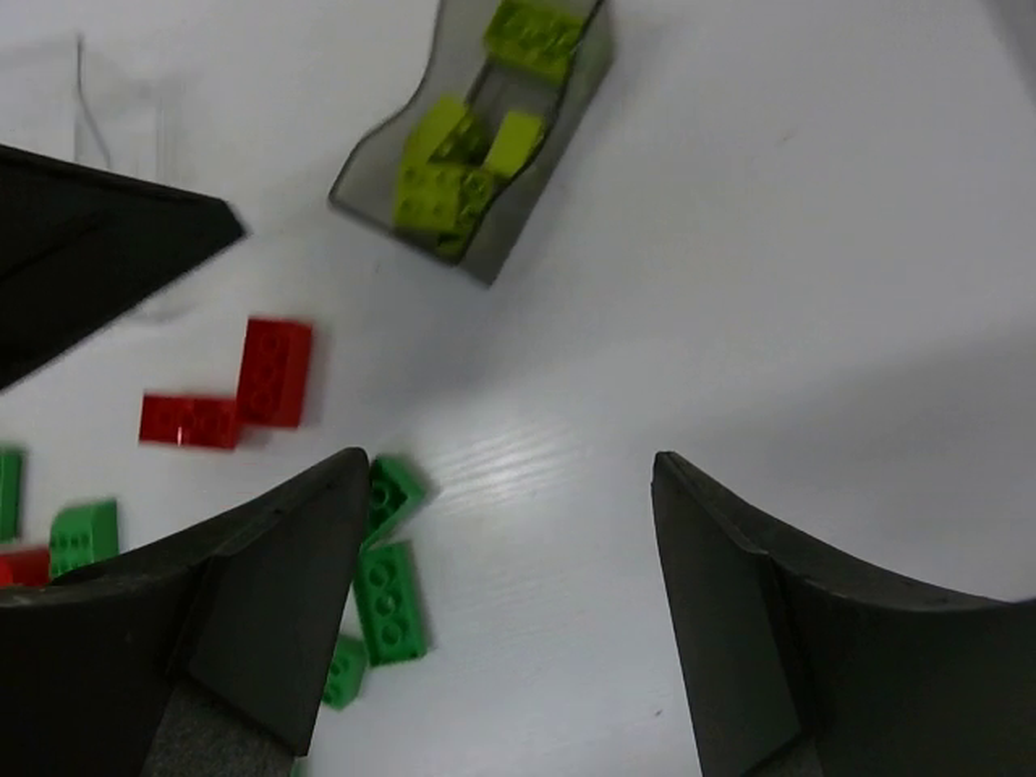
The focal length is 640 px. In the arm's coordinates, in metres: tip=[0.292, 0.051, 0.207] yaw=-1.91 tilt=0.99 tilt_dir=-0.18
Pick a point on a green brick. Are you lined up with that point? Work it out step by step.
Green brick: pixel (382, 583)
Where the gripper would land if lowered straight down: (612, 455)
Error right in the image ~ -0.126 m
Error up in the image ~ -0.071 m
Image right, in the arm's axes = (cos(yaw), sin(yaw)) = (cos(-1.91), sin(-1.91)) = (-0.333, -0.943)
Image up, in the arm's axes = (-sin(yaw), cos(yaw)) = (0.943, -0.333)
Move = error right * image right + error up * image up = -0.126 * (-0.333, -0.943) + (-0.071) * (0.943, -0.333) = (-0.025, 0.142) m
New position = tip + move = (0.292, 0.051) + (-0.025, 0.142) = (0.267, 0.193) m
Length of the move = sqrt((-0.025)**2 + 0.142**2) = 0.144 m
Lined up (within 0.02 m)? 0.144 >= 0.02, so no
